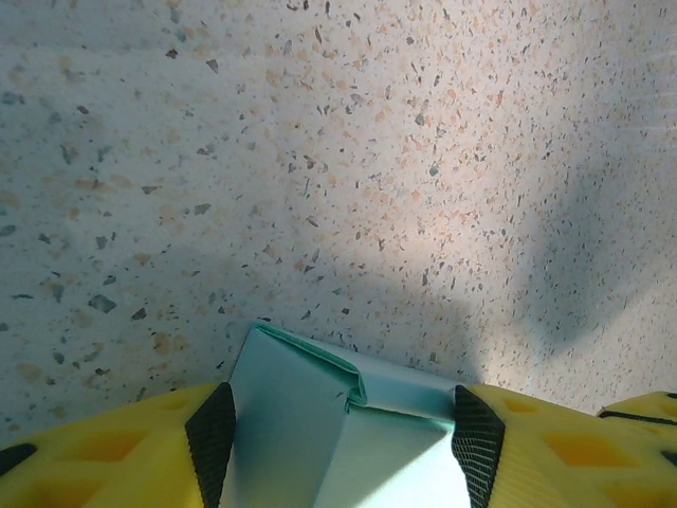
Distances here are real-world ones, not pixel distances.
The straight-line distance between the spot at (352, 287) and the spot at (499, 342) is 0.092 m.
The range offset of the spot at (640, 422) beyond the spot at (326, 15) is 0.035 m.
In camera coordinates, the spot at (481, 300) has a depth of 0.166 m.
The spot at (326, 15) and the spot at (452, 115) are 0.055 m apart.
From the camera, the spot at (499, 342) is more distant than the spot at (330, 336) by 0.058 m.
In camera coordinates, the spot at (452, 115) has a depth of 0.137 m.
